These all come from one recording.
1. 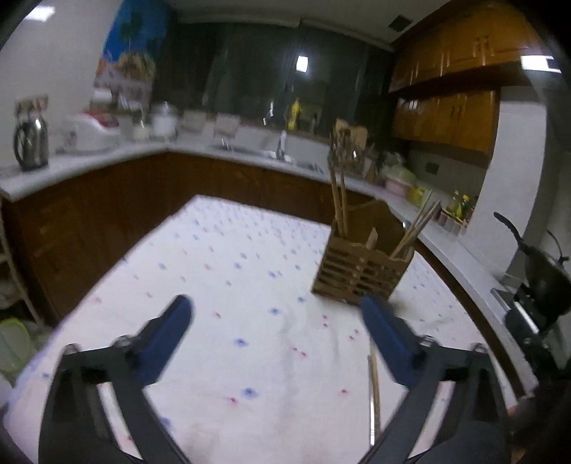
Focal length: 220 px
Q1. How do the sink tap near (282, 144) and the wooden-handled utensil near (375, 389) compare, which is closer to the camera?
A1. In the depth comparison of the sink tap near (282, 144) and the wooden-handled utensil near (375, 389), the closer one is the wooden-handled utensil.

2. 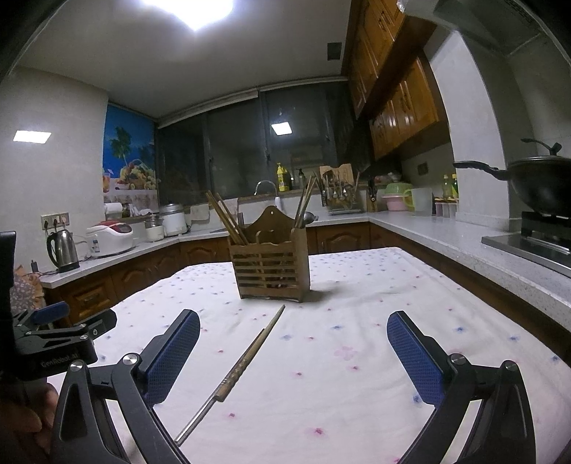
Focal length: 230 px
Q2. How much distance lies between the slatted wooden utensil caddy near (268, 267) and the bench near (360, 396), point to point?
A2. The distance from the slatted wooden utensil caddy near (268, 267) to the bench near (360, 396) is 0.295 meters.

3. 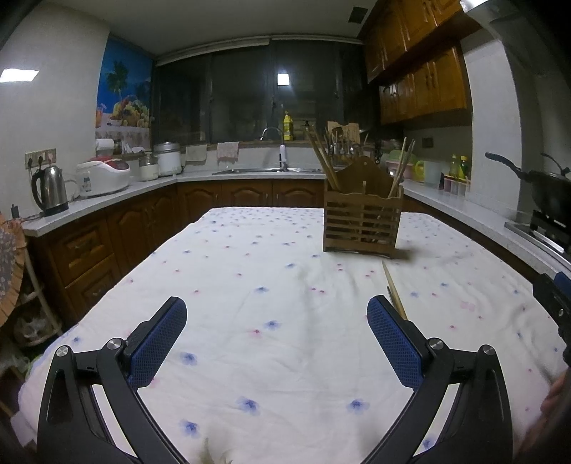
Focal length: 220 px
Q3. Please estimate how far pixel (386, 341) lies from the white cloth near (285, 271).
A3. Pixel (386, 341) and the white cloth near (285, 271) sit about 0.265 meters from each other.

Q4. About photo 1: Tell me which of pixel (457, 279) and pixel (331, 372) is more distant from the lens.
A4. From the camera's viewpoint, the farther of pixel (457, 279) and pixel (331, 372) is pixel (457, 279).

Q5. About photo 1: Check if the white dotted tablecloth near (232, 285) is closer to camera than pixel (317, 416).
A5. No

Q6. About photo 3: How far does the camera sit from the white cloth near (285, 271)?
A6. Measured from the camera, the white cloth near (285, 271) is 0.344 meters away.

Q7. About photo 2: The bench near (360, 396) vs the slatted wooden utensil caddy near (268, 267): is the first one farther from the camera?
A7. No

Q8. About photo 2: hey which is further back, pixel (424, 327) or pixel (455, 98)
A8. Of the two, pixel (424, 327) and pixel (455, 98), the farther is pixel (455, 98).

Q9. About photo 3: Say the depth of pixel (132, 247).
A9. Along the camera's viewing axis, pixel (132, 247) is 1.024 meters out.

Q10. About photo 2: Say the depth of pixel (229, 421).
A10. Relative to the camera, pixel (229, 421) sits at a depth of 0.146 meters.

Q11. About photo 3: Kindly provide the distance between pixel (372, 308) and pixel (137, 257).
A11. A string stretched from pixel (372, 308) to pixel (137, 257) would measure 1.281 meters.

